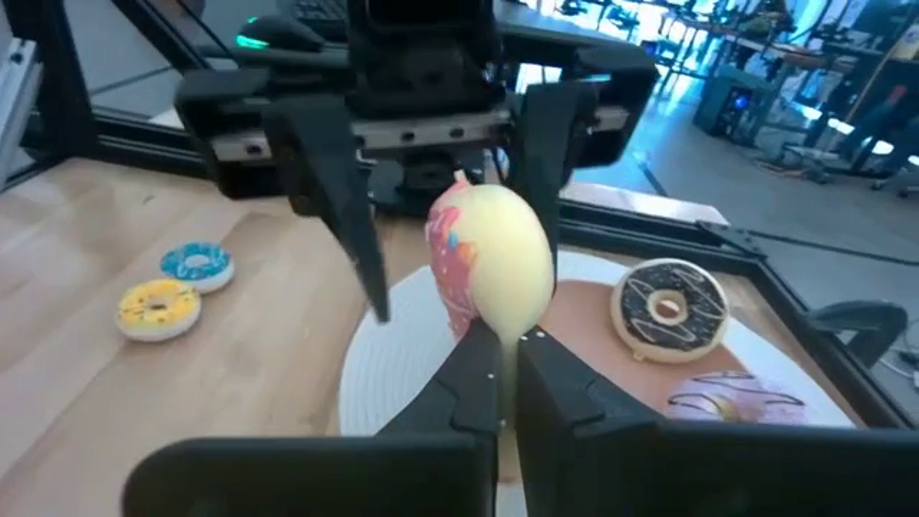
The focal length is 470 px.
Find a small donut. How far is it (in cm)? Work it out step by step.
Location: (668, 309)
Edge pixels: (669, 259), (669, 362)
Size in the image = 362 - 259 = 103 px
Physical size ≈ 7.9 cm
Distance = focal length · physical size / size in the image = 470 · 7.9 / 103 = 36.0 cm
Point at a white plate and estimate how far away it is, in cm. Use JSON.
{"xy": [399, 351], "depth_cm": 32.2}
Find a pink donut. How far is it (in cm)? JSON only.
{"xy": [722, 395], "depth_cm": 28.9}
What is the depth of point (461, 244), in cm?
10.8
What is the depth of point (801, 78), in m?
3.882
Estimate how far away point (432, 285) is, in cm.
38.6
